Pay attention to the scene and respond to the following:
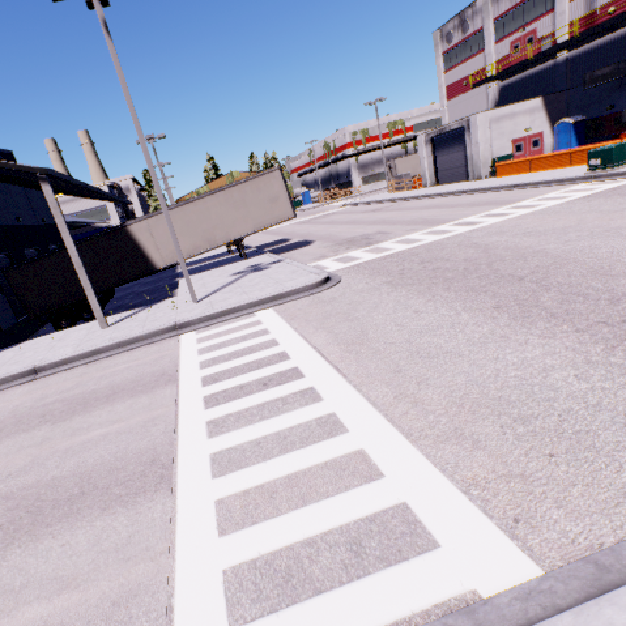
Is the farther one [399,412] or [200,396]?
[200,396]

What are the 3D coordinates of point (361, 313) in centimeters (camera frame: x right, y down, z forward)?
(113, 4, 1032)

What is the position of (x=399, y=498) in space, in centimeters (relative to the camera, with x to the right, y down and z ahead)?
(85, 187, 412)

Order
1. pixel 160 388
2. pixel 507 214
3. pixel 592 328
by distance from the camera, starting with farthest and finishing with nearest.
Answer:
pixel 507 214
pixel 160 388
pixel 592 328

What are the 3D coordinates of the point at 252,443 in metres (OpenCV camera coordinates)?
(-0.85, 1.83, 5.64)

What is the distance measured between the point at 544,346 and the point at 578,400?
161 cm

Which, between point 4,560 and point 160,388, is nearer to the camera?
point 4,560

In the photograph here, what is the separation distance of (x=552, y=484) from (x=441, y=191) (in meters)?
34.6

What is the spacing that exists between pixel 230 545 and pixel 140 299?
22.2m

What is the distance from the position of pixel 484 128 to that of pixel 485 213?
1843 centimetres

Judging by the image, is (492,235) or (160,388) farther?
(492,235)

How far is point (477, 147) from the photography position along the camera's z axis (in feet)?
118

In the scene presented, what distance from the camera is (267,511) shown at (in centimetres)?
428

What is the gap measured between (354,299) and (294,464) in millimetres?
7077

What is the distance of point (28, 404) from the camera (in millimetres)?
9287

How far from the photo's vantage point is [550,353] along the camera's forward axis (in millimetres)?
6380

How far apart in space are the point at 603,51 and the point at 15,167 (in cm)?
3910

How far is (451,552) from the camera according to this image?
11.2 feet

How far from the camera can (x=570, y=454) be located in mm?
4284

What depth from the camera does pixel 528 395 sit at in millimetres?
5444

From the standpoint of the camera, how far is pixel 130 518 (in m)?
4.58

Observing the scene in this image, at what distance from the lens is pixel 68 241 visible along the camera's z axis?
1366 cm

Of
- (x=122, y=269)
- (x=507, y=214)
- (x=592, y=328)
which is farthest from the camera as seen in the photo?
(x=122, y=269)
